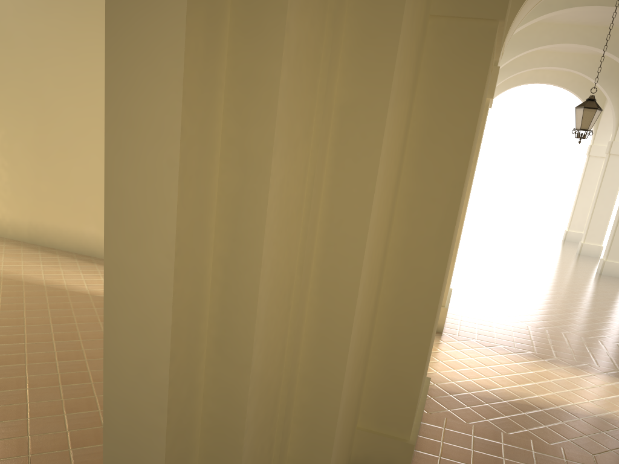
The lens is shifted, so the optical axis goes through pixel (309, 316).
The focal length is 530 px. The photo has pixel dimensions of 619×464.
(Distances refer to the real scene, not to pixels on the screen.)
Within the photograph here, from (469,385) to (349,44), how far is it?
491cm

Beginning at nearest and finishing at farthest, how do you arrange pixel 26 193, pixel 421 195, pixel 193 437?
pixel 193 437 → pixel 421 195 → pixel 26 193

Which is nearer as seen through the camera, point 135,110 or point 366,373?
point 135,110

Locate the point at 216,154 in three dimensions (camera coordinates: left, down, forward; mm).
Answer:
(419, -725, 2377)

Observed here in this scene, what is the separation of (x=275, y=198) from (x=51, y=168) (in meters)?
9.29

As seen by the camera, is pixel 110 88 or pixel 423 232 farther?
pixel 423 232

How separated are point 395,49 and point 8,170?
10.1 meters

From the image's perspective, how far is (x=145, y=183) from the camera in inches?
85.4

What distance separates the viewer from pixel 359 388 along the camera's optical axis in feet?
13.6

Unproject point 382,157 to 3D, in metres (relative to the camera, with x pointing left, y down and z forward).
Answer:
(-0.42, -0.90, 3.02)

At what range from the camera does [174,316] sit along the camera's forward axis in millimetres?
2325

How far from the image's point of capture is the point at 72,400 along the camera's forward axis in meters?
5.17

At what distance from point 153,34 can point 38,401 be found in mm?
4120

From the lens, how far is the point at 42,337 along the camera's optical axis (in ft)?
21.2

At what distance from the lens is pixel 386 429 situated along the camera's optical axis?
4.47 meters

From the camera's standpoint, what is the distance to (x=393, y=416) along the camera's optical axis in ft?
14.5

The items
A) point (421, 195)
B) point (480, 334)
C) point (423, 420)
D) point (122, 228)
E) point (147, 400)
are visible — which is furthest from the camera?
point (480, 334)

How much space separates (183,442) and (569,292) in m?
12.4

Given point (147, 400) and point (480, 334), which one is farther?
point (480, 334)

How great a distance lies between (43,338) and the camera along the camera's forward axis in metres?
6.46

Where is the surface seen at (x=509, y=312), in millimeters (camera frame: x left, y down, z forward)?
(-3947, -86, 10426)

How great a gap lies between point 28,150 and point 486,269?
11176 millimetres

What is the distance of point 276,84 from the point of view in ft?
7.38
